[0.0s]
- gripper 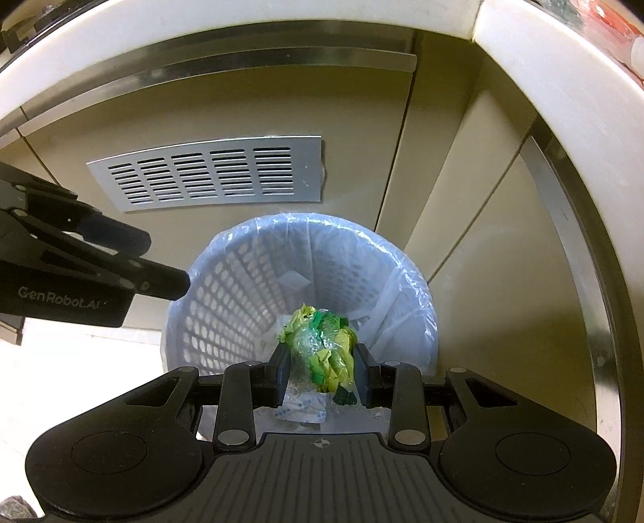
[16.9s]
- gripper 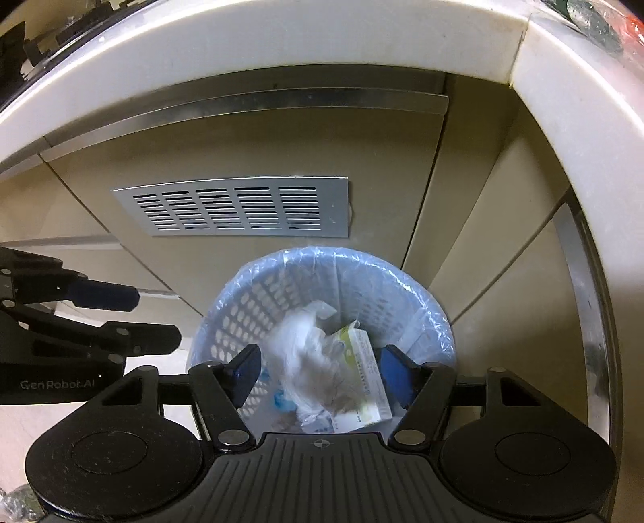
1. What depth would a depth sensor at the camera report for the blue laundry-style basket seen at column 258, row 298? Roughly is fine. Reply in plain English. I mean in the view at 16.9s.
Maybe 0.31 m.
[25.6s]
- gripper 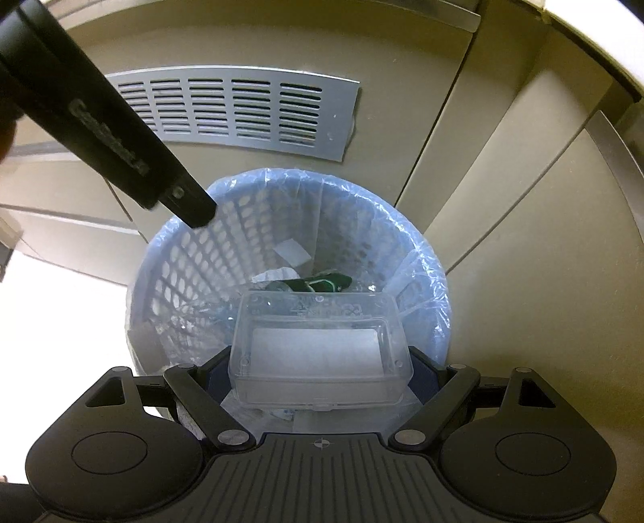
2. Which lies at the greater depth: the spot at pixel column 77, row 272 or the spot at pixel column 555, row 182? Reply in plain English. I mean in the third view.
The spot at pixel column 77, row 272 sits farther back.
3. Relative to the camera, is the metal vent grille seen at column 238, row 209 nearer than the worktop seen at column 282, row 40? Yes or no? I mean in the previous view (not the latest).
No
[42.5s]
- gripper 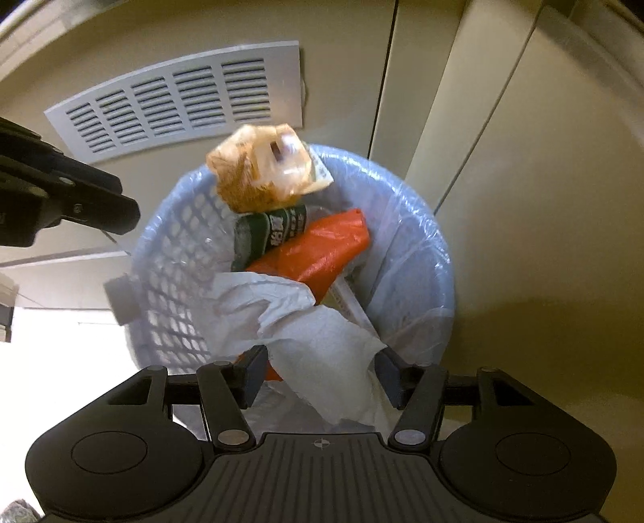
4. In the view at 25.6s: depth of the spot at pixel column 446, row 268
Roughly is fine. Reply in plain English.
0.23 m or so.
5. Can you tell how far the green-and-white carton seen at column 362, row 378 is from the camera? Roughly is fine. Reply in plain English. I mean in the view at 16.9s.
Estimated at 0.35 m.
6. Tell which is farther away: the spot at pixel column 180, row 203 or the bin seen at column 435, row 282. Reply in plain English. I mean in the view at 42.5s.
It would be the spot at pixel column 180, row 203.
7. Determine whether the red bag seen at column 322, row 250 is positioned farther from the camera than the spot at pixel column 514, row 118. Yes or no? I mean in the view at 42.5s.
Yes
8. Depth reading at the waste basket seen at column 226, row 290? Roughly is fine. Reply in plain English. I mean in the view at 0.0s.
The waste basket seen at column 226, row 290 sits about 0.31 m away.
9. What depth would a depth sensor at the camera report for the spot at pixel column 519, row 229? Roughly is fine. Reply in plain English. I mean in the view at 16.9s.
Around 0.14 m.
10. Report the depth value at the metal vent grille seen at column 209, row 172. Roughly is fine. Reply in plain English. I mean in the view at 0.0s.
Maybe 0.24 m.
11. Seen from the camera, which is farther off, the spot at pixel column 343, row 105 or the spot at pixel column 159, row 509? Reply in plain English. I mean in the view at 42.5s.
The spot at pixel column 343, row 105 is the farther one.
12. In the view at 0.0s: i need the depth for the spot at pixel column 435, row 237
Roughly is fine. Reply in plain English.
The depth is 0.25 m.
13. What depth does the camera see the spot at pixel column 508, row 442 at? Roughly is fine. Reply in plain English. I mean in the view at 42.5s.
Somewhere near 0.05 m.
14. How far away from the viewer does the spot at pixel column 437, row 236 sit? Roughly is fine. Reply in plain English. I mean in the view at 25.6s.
0.26 m from the camera.
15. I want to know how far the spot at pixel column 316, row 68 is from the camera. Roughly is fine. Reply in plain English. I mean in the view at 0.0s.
Around 0.15 m.
